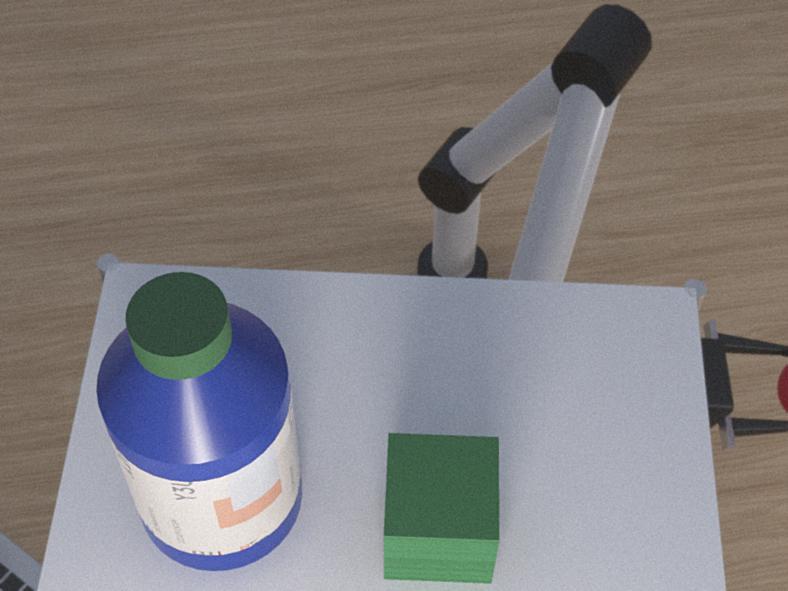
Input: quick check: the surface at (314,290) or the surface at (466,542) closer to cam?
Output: the surface at (466,542)
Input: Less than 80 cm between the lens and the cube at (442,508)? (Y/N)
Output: Y
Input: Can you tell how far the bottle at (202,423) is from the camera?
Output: 38.5 cm
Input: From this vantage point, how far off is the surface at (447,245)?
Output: 118.6 cm
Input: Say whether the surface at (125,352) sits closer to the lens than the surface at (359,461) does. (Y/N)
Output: Y
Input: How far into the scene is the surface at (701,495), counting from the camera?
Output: 47.8 cm
